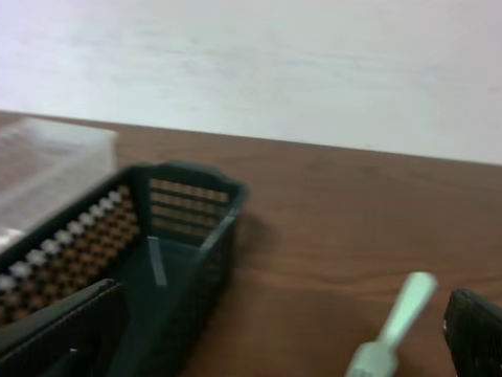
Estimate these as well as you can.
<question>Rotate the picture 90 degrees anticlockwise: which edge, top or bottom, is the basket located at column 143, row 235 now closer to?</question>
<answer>Bottom</answer>
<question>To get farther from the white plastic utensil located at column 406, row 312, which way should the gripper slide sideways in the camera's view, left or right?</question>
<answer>Left</answer>
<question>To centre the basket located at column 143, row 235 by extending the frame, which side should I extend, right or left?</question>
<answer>Left</answer>
